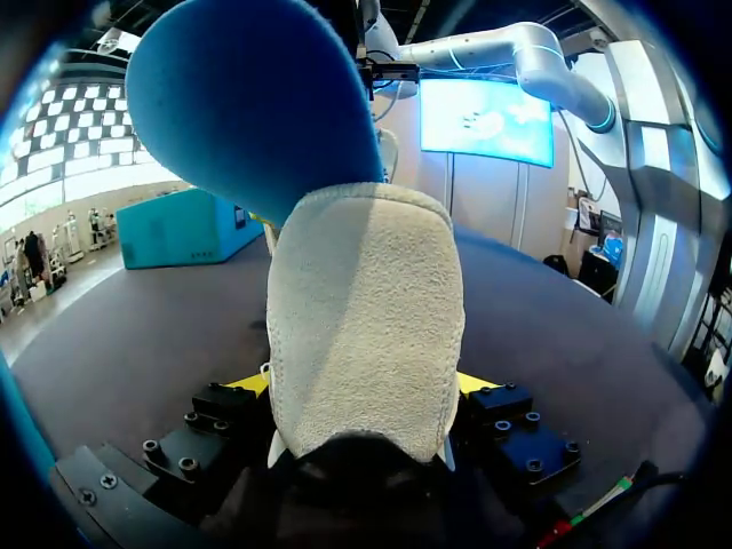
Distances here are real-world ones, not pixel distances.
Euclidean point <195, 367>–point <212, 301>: 123 mm
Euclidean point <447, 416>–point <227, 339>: 198 mm
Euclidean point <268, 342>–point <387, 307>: 164 mm
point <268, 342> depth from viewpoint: 191 mm
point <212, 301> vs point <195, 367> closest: point <195, 367>
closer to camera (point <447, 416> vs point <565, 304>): point <447, 416>
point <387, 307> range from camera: 60 mm
